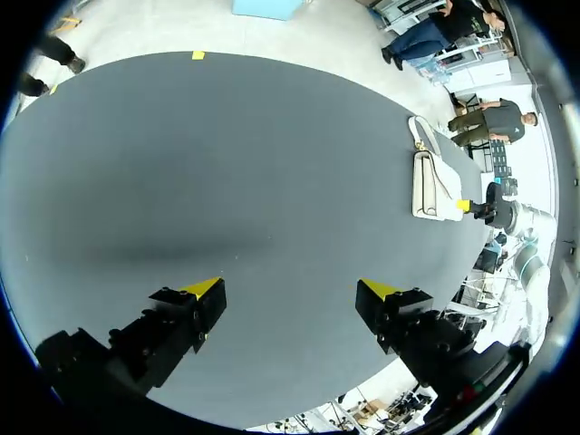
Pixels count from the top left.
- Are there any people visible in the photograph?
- Yes, there are people.
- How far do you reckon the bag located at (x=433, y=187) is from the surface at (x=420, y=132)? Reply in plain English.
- 6.2 inches or so.
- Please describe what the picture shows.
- A wide-angle view shows black gripper fingers with yellow tips over a large grey surface, with a white handbag near its edge and people standing in the room beyond.
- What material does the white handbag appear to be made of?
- The handbag appears to be made of leather or a similar material.
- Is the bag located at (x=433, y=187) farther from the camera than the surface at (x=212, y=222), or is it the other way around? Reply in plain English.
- I'd go with the bag located at (x=433, y=187).
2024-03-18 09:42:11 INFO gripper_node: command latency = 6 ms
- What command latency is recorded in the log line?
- 6 ms
